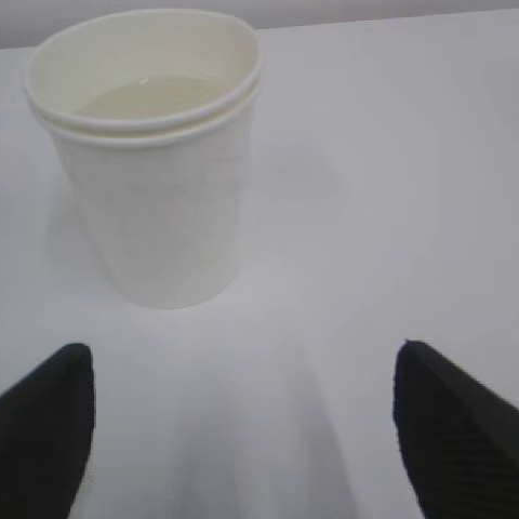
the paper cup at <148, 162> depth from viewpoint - 14.2 cm
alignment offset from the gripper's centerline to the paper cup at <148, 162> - Left by 2.5 cm; up by 4.2 cm
